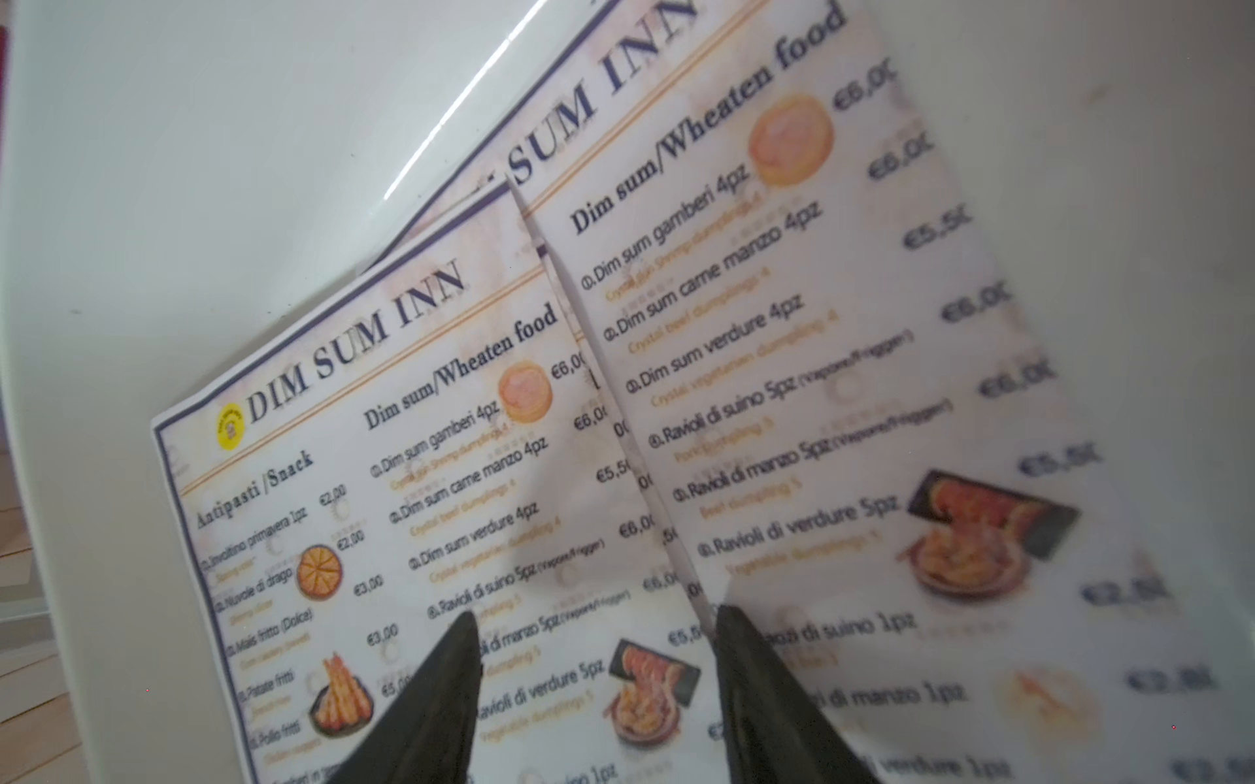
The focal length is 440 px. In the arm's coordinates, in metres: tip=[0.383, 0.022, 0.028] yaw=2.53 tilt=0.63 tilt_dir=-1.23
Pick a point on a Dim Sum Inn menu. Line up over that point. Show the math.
Dim Sum Inn menu: pixel (399, 475)
Where the gripper would land: (615, 625)
Offset right in the picture ≈ -0.056 m
Offset up in the picture ≈ 0.028 m
Picture right, in the arm's axes = (cos(yaw), sin(yaw)) = (cos(2.53), sin(2.53)) = (-0.819, 0.574)
Picture up, in the arm's axes = (-sin(yaw), cos(yaw)) = (-0.574, -0.819)
Move = offset right × picture right + offset up × picture up = -0.056 × (-0.819, 0.574) + 0.028 × (-0.574, -0.819) = (0.030, -0.055) m
Goal = tip + move = (0.383, 0.022) + (0.030, -0.055) = (0.413, -0.033) m
Distance to move = √(0.030² + (-0.055)²) = 0.063 m
Lined up to begin with (within 0.02 m)? 0.063 ≥ 0.02, so no
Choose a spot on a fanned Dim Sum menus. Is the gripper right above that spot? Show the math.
Fanned Dim Sum menus: pixel (738, 401)
Where the gripper would land: (615, 625)
Offset right in the picture ≈ 0.023 m
Offset up in the picture ≈ 0.049 m
Picture right, in the arm's axes = (cos(yaw), sin(yaw)) = (cos(2.53), sin(2.53)) = (-0.819, 0.574)
Picture up, in the arm's axes = (-sin(yaw), cos(yaw)) = (-0.574, -0.819)
Move = offset right × picture right + offset up × picture up = 0.023 × (-0.819, 0.574) + 0.049 × (-0.574, -0.819) = (-0.047, -0.027) m
Goal = tip + move = (0.383, 0.022) + (-0.047, -0.027) = (0.336, -0.005) m
Distance to move = √((-0.047)² + (-0.027)²) = 0.054 m
Lined up (within 0.02 m)? 0.054 ≥ 0.02, so no
